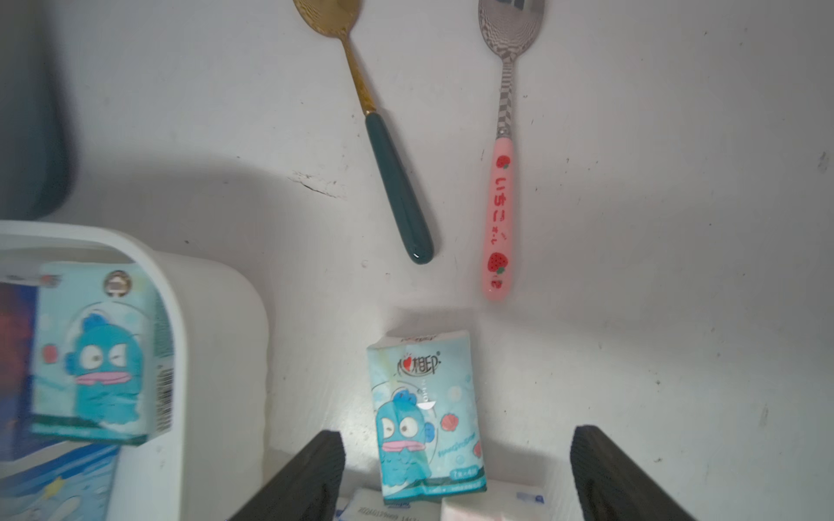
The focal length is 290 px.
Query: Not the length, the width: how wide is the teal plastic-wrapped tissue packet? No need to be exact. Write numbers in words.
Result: five centimetres
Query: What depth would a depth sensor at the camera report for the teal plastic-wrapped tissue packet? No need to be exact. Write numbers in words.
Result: fifteen centimetres
